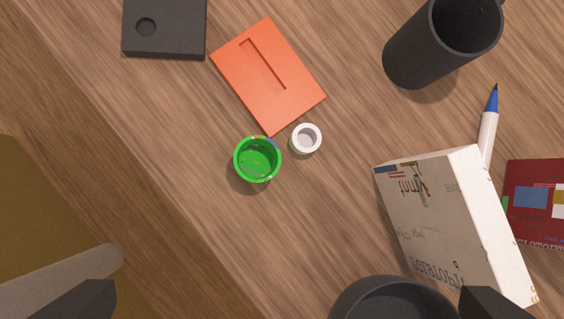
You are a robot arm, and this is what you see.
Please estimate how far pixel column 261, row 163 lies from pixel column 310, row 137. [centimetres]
about 5.9 cm
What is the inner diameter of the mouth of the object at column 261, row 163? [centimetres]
about 3.9 cm
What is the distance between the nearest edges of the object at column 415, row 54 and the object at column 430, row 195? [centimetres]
about 8.3 cm
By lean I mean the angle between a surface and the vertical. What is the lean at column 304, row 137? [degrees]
about 90 deg
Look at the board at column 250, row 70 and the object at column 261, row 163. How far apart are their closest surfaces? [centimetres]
about 0.8 cm
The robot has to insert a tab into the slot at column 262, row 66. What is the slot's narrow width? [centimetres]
about 1.4 cm
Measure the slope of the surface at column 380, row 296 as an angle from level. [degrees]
about 0 deg
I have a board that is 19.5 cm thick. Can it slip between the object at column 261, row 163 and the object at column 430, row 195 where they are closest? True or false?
false
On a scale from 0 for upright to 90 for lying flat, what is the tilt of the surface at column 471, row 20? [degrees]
about 0 deg
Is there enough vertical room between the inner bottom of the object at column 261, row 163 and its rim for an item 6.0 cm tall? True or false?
false
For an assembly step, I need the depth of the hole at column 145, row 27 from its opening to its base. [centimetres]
about 0.9 cm
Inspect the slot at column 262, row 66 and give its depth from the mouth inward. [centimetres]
about 0.7 cm
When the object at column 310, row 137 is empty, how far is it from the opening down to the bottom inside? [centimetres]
about 1.9 cm
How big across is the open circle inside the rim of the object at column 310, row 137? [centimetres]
about 2.1 cm
